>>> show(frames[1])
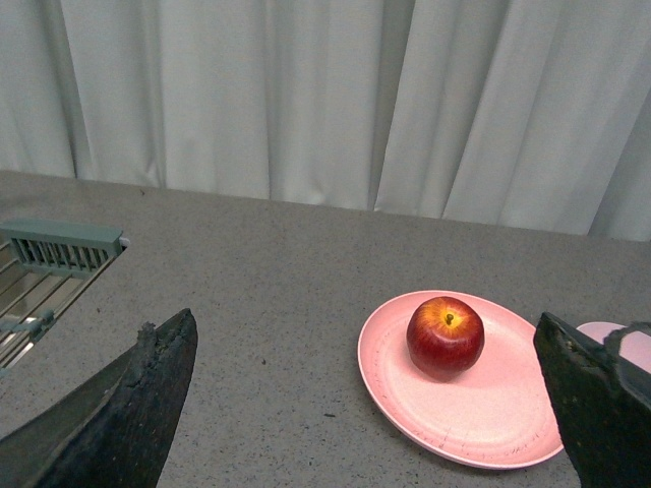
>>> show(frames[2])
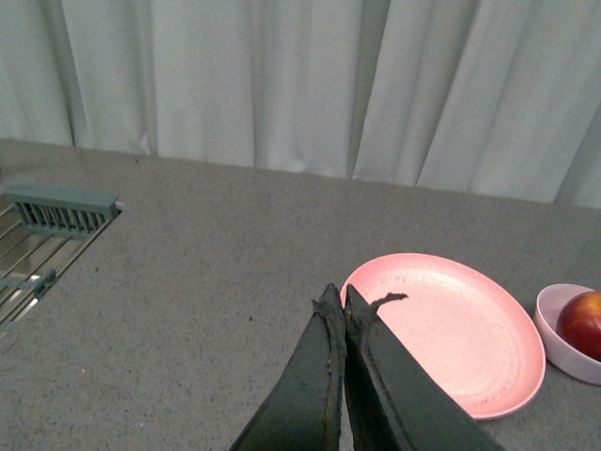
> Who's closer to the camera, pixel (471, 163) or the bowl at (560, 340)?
The bowl at (560, 340)
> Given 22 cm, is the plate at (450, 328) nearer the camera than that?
No
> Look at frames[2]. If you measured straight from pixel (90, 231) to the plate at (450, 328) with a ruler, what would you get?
Around 60 cm
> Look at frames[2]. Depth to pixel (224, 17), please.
Around 61 cm
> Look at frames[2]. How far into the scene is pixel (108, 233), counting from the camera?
Around 57 cm
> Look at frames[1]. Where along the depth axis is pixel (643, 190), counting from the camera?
Around 69 cm
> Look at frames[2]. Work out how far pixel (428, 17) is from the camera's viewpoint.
Around 57 cm
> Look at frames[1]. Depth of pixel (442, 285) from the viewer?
Around 58 cm
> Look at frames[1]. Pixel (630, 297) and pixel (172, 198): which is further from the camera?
Pixel (172, 198)
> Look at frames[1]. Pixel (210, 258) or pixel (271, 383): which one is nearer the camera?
Pixel (271, 383)
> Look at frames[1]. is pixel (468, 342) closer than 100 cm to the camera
Yes
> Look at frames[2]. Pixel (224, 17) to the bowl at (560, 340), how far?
Around 66 cm
